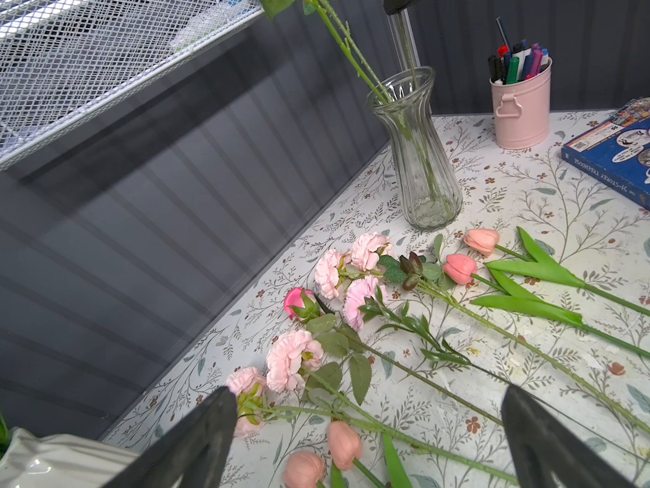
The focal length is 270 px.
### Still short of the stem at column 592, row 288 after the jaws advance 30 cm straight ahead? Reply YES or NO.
NO

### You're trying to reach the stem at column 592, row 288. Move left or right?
Right

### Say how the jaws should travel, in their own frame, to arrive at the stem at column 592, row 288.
Right 25.5 cm, down 9.3 cm and forward 19.0 cm

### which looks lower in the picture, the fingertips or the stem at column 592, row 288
The fingertips

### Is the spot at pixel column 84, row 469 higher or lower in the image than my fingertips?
Lower

